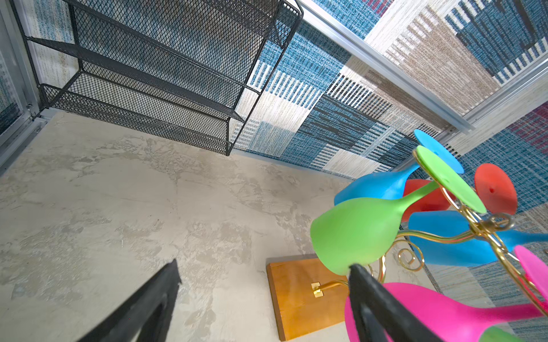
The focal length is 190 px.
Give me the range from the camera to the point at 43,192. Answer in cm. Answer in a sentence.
Measured from the camera, the point at 43,192 is 31.6 cm away.
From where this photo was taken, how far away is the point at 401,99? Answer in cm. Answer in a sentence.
The distance between the lens and the point at 401,99 is 60.8 cm.
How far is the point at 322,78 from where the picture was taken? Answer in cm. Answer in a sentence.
The point at 322,78 appears at a camera distance of 51.7 cm.
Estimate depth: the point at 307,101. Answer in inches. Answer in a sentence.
From the lens, the point at 307,101 is about 22.2 in away.
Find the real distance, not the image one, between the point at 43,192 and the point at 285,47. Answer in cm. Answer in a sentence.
In the real scene, the point at 43,192 and the point at 285,47 are separated by 44.8 cm, point to point.
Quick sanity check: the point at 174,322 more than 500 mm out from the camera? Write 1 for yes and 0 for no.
0
